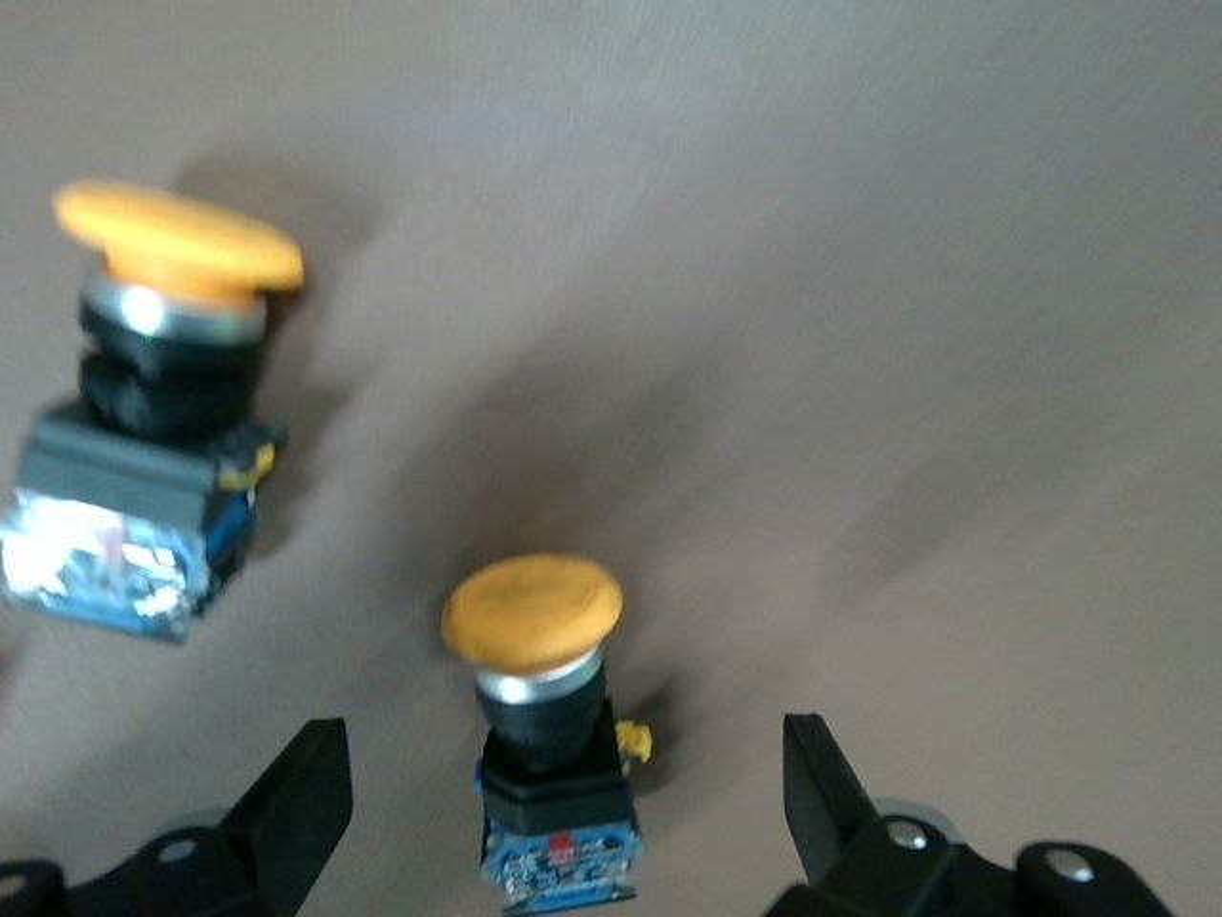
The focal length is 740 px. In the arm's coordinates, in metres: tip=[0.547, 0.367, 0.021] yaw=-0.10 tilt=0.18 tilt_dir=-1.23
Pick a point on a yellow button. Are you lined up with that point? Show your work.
Yellow button: pixel (539, 717)
Spot straight below the gripper: (566, 730)
Error right in the image ≈ -0.006 m
Error up in the image ≈ 0.007 m
Image right, in the arm's axes = (cos(yaw), sin(yaw)) = (cos(-0.10), sin(-0.10)) = (0.995, -0.100)
Image up, in the arm's axes = (-sin(yaw), cos(yaw)) = (0.100, 0.995)
Move = error right · image right + error up · image up = -0.006 · (0.995, -0.100) + 0.007 · (0.100, 0.995) = (-0.005, 0.008) m
Goal = tip + move = (0.547, 0.367) + (-0.005, 0.008) = (0.542, 0.375) m
Distance to move = √((-0.005)² + 0.008²) = 0.009 m
Lined up (within 0.02 m)? 0.009 < 0.02, so yes
